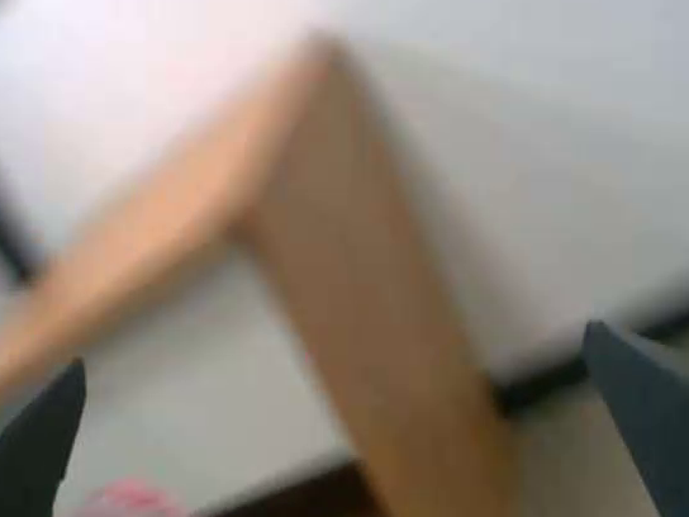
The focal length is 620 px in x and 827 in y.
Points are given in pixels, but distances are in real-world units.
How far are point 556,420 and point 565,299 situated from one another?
4.51 inches

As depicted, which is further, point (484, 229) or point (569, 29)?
point (484, 229)

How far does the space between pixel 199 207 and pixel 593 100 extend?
44.8 cm

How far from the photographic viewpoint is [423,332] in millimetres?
638

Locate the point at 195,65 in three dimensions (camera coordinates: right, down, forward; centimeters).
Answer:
(-17.5, -17.0, 72.1)

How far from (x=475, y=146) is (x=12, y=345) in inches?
19.98

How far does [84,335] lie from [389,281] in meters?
0.281

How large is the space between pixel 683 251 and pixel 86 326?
0.647 m

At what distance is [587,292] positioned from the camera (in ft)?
2.534

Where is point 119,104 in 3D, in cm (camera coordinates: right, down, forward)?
(-27.9, -14.3, 75.1)

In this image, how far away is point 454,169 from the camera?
28.79 inches

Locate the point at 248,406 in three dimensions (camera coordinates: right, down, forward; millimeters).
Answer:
(-72, 82, 453)

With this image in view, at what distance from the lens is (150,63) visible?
72.7 cm

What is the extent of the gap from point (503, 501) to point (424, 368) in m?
0.188

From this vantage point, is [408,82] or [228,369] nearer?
[228,369]

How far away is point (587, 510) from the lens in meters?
0.683

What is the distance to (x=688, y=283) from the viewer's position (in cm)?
75.1

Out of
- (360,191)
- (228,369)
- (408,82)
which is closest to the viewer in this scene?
(228,369)

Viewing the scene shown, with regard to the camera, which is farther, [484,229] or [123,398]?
[484,229]

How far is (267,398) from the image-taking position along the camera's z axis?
0.449 m

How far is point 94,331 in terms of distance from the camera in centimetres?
42.6

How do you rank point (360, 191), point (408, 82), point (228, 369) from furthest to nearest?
point (408, 82) → point (360, 191) → point (228, 369)

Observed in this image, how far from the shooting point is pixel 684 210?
71.7 cm
